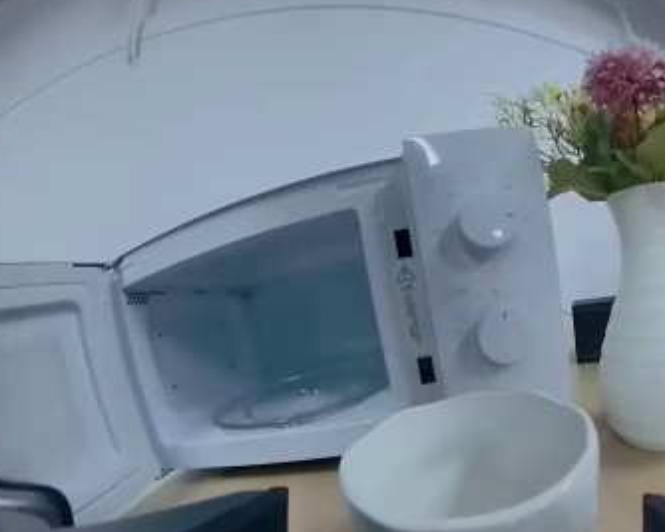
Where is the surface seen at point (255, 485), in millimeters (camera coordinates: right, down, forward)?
(-92, 203, 260)

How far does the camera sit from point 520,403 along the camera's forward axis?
0.363 feet

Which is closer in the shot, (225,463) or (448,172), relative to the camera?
(448,172)

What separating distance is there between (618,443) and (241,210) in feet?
1.24

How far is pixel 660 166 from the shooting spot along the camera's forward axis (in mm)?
126

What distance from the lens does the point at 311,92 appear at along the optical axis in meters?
1.11

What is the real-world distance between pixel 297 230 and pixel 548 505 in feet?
0.89

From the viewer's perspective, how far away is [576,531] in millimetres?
44

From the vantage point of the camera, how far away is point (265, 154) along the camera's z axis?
1.06m

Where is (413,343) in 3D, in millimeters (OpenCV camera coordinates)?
(62, 60, 228)

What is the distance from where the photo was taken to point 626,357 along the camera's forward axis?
0.14 m

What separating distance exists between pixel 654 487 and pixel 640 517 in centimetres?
3.2

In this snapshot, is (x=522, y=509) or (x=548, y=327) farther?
(x=548, y=327)

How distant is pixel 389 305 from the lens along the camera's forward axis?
0.24 meters

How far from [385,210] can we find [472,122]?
3.592 feet

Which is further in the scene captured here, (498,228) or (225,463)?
(225,463)

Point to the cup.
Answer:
(480, 501)

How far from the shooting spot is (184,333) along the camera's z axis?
0.43 metres
